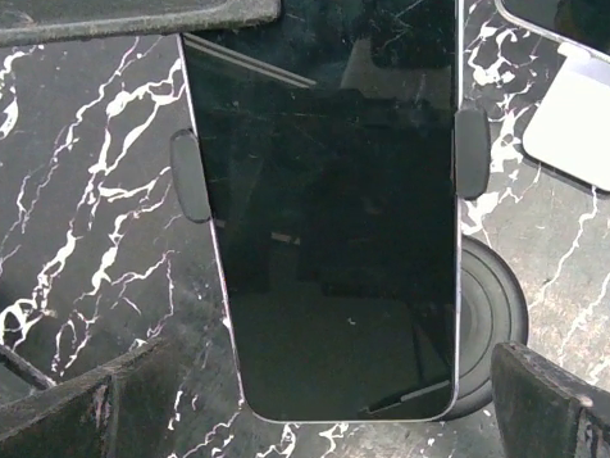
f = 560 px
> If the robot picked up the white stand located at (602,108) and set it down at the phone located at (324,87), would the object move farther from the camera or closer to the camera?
closer
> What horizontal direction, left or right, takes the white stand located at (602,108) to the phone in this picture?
left
